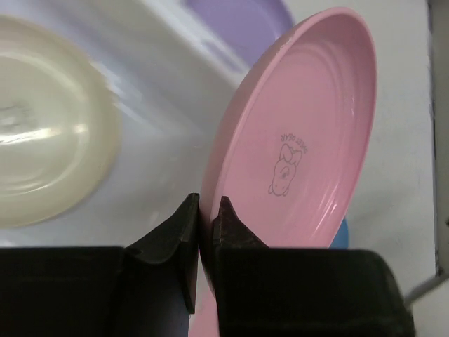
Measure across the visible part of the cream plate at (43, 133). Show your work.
Physical size ≈ 19.3 cm
Edge pixels: (60, 38), (60, 213)
Size in the image = 213 - 38 = 175 px
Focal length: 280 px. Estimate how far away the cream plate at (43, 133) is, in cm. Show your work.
Depth = focal length * physical size / size in the image = 280 * 19.3 / 175 = 30.9 cm
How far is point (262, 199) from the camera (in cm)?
19.4
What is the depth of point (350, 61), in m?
0.192
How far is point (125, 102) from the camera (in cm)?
33.6
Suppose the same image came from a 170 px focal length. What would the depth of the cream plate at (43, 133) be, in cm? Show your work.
Depth = focal length * physical size / size in the image = 170 * 19.3 / 175 = 18.7 cm
